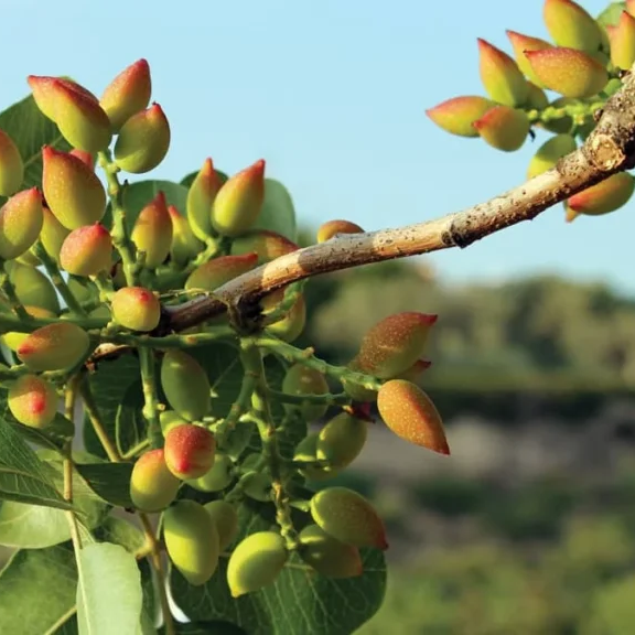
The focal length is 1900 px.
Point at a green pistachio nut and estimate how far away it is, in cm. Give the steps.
Location: (71, 189)
Opposite edges: (44, 146), (93, 223)
Size in pixels = √((93 - 44)² + (223 - 146)²) = 91 px
Actual size ≈ 2.2 cm
Distance from the camera = focal length · actual size / size in pixels = 1900 · 2.2 / 91 = 45.9 cm
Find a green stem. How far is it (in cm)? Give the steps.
Location: (118, 218)
Opposite edges: (105, 150), (132, 284)
Size in pixels = √((132 - 105)² + (284 - 150)²) = 137 px
Actual size ≈ 3.4 cm
Distance from the camera = focal length · actual size / size in pixels = 1900 · 3.4 / 137 = 47.2 cm
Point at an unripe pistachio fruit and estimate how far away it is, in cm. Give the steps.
Location: (72, 111)
Opposite edges: (31, 75), (107, 146)
Size in pixels = √((107 - 31)² + (146 - 75)²) = 104 px
Actual size ≈ 2.6 cm
Distance from the camera = focal length · actual size / size in pixels = 1900 · 2.6 / 104 = 47.5 cm
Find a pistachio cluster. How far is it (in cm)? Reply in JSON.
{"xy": [132, 314], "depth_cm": 44.0}
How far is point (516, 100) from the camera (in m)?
0.509
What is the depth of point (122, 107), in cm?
48.1
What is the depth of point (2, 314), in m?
0.460
